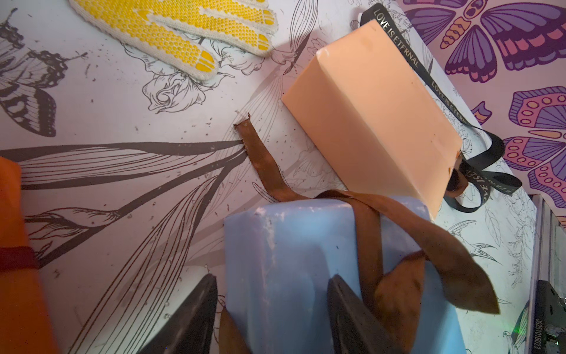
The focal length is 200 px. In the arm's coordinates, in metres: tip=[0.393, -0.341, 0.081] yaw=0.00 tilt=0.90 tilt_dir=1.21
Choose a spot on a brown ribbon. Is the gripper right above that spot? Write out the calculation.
Brown ribbon: pixel (392, 293)
Going straight down, the gripper lands at: (273, 286)
Offset right in the picture: about 0.053 m
Offset up in the picture: about -0.004 m
Picture right, in the arm's axes = (cos(yaw), sin(yaw)) = (cos(0.00), sin(0.00)) = (1.000, 0.000)
Picture up, in the arm's axes = (-sin(yaw), cos(yaw)) = (0.000, 1.000)
Move = offset right * picture right + offset up * picture up = 0.053 * (1.000, 0.000) + (-0.004) * (0.000, 1.000) = (0.053, -0.004) m
New position = tip + move = (0.393, -0.341) + (0.053, -0.004) = (0.446, -0.345) m
Distance to move = sqrt(0.053^2 + (-0.004)^2) = 0.053 m
Lined up (within 0.02 m)? 0.053 >= 0.02, so no
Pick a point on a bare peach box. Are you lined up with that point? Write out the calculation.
Bare peach box: pixel (358, 100)
Going straight down, the gripper lands at: (273, 286)
Offset right in the picture: about 0.079 m
Offset up in the picture: about 0.127 m
Picture right, in the arm's axes = (cos(yaw), sin(yaw)) = (cos(0.00), sin(0.00)) = (1.000, 0.000)
Picture up, in the arm's axes = (-sin(yaw), cos(yaw)) = (0.000, 1.000)
Move = offset right * picture right + offset up * picture up = 0.079 * (1.000, 0.000) + 0.127 * (0.000, 1.000) = (0.079, 0.127) m
New position = tip + move = (0.393, -0.341) + (0.079, 0.127) = (0.472, -0.214) m
Distance to move = sqrt(0.079^2 + 0.127^2) = 0.150 m
Lined up (within 0.02 m)? 0.150 >= 0.02, so no
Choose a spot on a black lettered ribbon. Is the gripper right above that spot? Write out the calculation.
Black lettered ribbon: pixel (484, 180)
Going straight down, the gripper lands at: (273, 286)
Offset right in the picture: about 0.355 m
Offset up in the picture: about 0.105 m
Picture right, in the arm's axes = (cos(yaw), sin(yaw)) = (cos(0.00), sin(0.00)) = (1.000, 0.000)
Picture up, in the arm's axes = (-sin(yaw), cos(yaw)) = (0.000, 1.000)
Move = offset right * picture right + offset up * picture up = 0.355 * (1.000, 0.000) + 0.105 * (0.000, 1.000) = (0.355, 0.105) m
New position = tip + move = (0.393, -0.341) + (0.355, 0.105) = (0.748, -0.236) m
Distance to move = sqrt(0.355^2 + 0.105^2) = 0.370 m
Lined up (within 0.02 m)? 0.370 >= 0.02, so no
